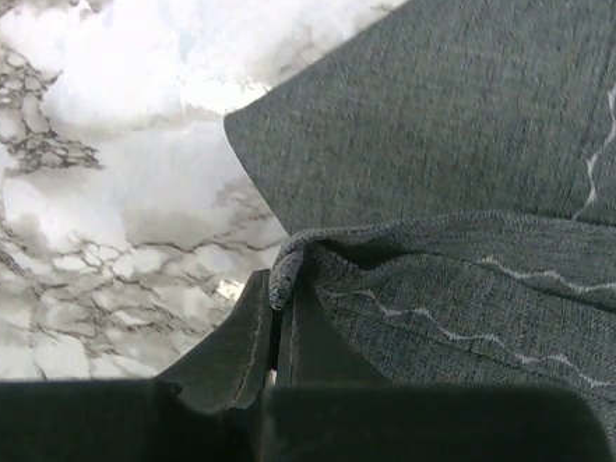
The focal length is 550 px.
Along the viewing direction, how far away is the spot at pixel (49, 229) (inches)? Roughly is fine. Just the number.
12
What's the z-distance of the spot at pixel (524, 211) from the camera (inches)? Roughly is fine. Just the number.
8
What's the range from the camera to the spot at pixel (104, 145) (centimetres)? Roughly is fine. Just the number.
29
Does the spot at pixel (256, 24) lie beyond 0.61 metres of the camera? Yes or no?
no
